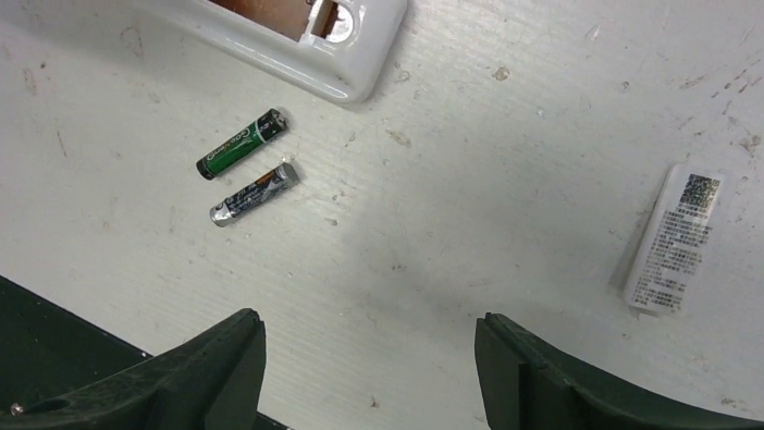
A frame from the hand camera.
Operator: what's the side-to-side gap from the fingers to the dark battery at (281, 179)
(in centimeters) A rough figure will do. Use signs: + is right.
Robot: -4
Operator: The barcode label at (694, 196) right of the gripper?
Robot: Yes
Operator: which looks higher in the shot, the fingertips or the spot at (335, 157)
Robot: The spot at (335, 157)
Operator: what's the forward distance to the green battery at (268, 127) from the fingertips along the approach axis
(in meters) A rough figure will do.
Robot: 0.08
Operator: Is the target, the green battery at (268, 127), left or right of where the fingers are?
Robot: left
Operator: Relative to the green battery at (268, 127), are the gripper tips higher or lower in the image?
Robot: Lower
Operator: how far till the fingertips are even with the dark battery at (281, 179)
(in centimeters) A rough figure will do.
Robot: 7
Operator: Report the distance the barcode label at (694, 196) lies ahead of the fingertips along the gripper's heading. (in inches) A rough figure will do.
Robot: 2
